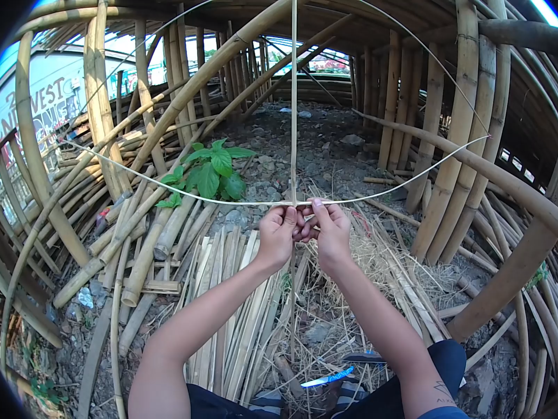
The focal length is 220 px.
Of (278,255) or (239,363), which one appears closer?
(278,255)

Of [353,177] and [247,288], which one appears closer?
[247,288]

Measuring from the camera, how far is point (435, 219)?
2.349 feet

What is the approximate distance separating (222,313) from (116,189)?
4.215ft

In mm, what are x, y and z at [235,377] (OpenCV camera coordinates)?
(-152, 540, 528)

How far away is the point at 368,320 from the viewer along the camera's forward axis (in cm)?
29.4

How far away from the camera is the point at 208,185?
3.684ft

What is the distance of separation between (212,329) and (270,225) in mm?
198

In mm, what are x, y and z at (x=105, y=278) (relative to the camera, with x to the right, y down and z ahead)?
(-767, 292, 675)

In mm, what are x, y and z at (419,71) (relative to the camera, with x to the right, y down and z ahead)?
(1017, -1043, 1086)

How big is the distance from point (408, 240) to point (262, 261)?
96.6 centimetres

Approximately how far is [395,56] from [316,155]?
1.08m

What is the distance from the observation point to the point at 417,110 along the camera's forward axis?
124.6 cm

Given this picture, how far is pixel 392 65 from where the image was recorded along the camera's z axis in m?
1.12

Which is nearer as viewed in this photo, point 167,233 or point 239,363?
point 239,363

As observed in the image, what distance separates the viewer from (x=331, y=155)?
180.8 cm

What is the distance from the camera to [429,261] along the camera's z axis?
830mm

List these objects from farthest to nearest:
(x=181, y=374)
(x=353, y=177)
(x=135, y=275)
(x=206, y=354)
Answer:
(x=353, y=177), (x=135, y=275), (x=206, y=354), (x=181, y=374)

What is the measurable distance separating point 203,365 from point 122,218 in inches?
31.56

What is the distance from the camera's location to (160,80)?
6.81 meters

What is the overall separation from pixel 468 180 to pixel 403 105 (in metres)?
0.95

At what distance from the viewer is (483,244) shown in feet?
2.85

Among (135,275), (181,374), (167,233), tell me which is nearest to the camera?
(181,374)
